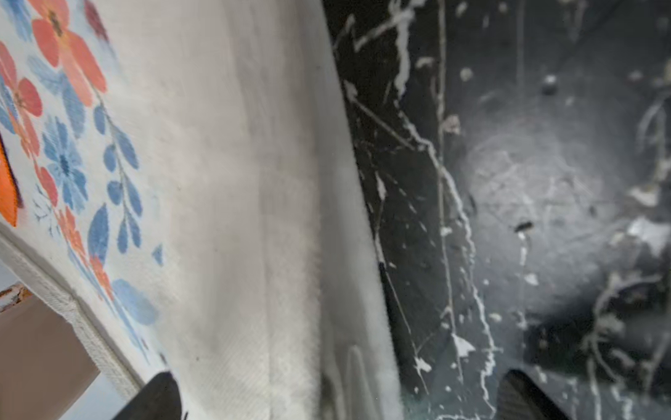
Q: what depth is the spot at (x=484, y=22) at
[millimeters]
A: 64 mm
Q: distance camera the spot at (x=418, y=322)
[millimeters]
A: 122 mm
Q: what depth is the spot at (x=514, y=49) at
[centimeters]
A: 6 cm
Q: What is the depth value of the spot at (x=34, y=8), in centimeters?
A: 12 cm
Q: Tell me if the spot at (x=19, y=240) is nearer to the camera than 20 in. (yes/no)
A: Yes
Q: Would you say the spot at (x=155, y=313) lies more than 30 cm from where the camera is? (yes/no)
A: No
